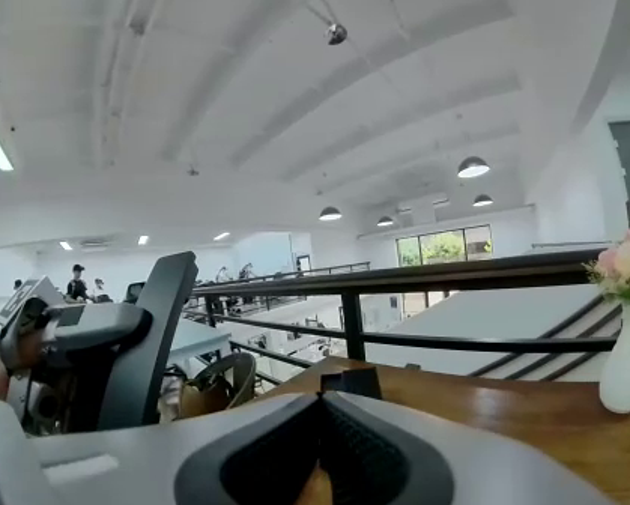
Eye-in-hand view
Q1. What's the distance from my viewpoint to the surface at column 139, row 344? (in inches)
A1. About 5.8 in

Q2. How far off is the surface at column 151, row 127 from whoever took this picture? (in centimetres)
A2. About 355.6 cm

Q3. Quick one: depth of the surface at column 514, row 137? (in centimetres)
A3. About 372.6 cm

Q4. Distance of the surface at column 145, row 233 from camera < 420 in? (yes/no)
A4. Yes

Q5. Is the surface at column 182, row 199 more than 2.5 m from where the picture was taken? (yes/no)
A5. Yes

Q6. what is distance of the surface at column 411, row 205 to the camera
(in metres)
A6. About 6.885 m

